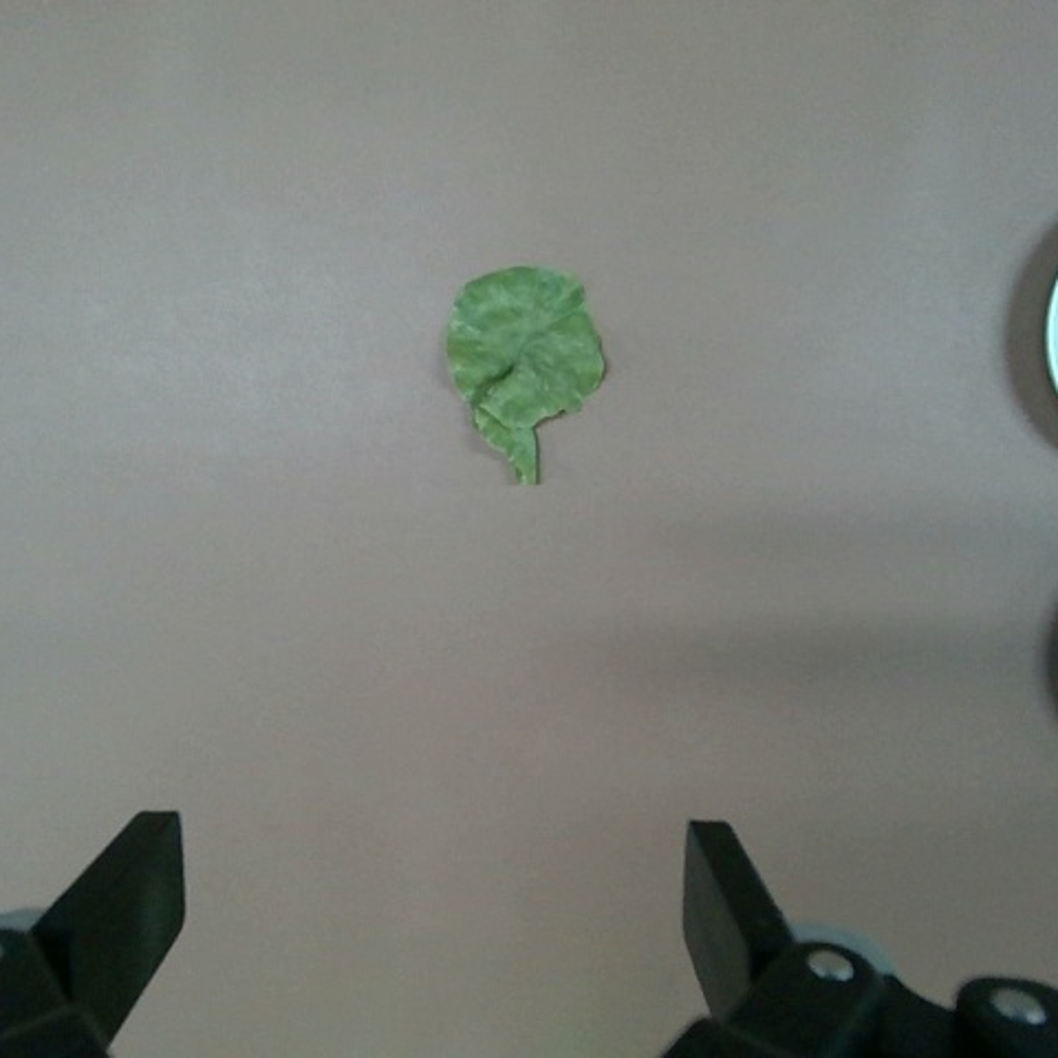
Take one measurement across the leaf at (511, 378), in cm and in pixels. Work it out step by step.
Actual size ≈ 9.7 cm
Endpoints: (462, 394), (599, 350)
Size in the image = √((599 − 462)² + (394 − 350)²) = 144 px
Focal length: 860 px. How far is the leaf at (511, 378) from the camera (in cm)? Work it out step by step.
Distance from the camera = focal length × actual size / size in the image = 860 × 9.7 / 144 = 57.9 cm
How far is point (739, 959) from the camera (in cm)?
11.6
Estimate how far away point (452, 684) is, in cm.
62.0
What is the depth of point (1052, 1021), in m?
0.093
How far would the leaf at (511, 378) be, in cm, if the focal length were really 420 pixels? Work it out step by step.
Distance from the camera = focal length × actual size / size in the image = 420 × 9.7 / 144 = 28.3 cm
